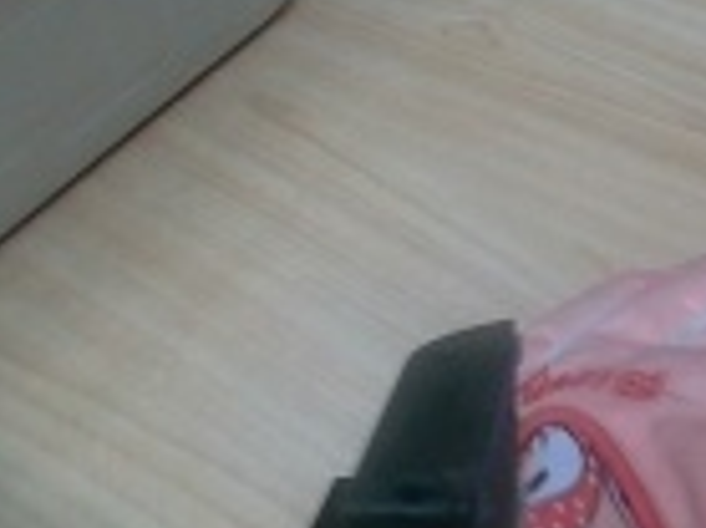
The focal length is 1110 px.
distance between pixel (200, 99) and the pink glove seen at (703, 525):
0.239 m
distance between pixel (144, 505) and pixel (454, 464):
0.192 m
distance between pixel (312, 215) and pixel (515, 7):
0.101 m
